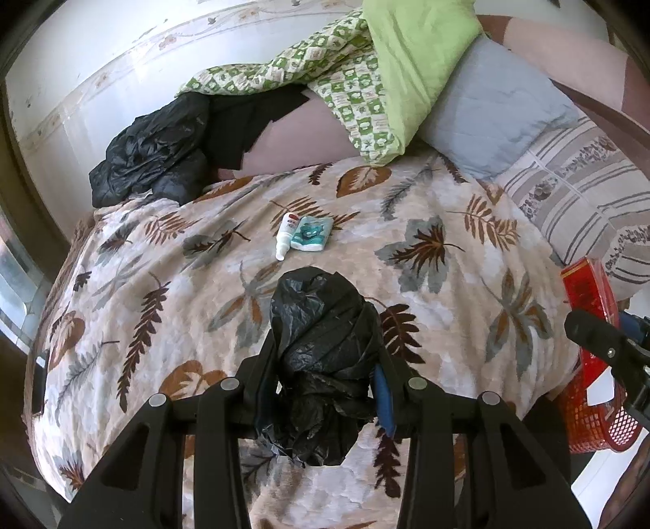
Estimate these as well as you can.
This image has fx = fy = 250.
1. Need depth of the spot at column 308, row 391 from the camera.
roughly 88 mm
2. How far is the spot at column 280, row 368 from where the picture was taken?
roughly 93 mm
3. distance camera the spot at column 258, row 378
roughly 80 mm
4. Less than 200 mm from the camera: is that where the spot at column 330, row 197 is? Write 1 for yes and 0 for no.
0
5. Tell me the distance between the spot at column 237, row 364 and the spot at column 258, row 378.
roughly 213 mm
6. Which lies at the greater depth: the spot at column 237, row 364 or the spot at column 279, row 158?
the spot at column 279, row 158
